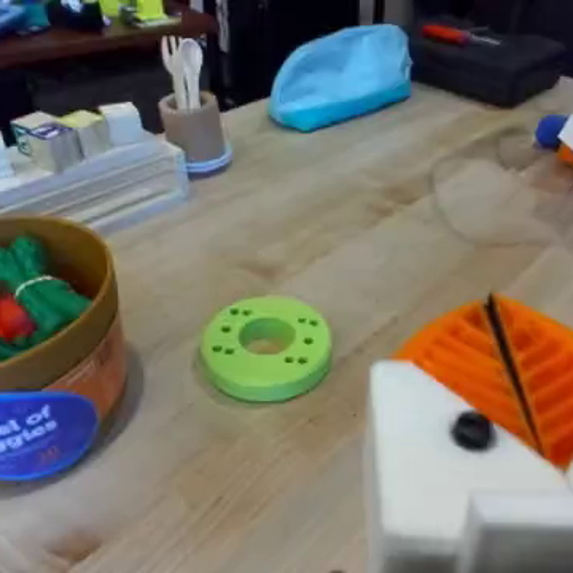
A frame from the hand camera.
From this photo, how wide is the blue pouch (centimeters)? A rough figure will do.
10
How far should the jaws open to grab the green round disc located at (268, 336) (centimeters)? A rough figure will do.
8
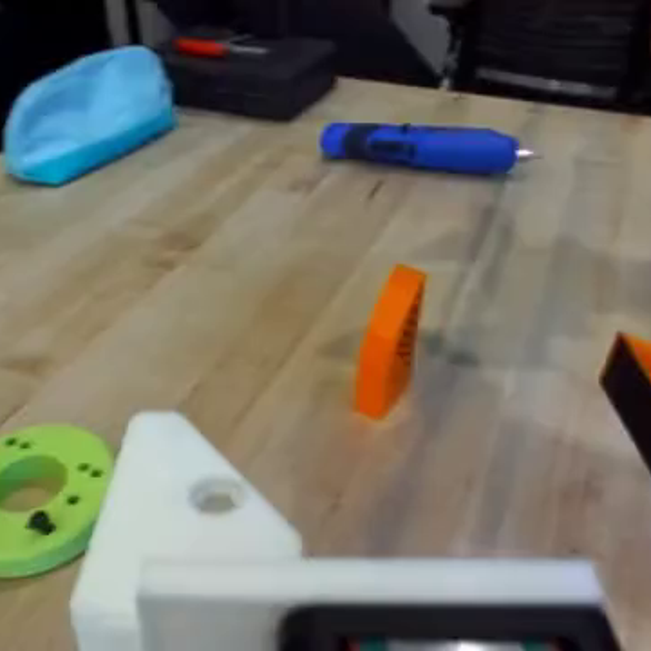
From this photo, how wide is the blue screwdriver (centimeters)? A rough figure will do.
5
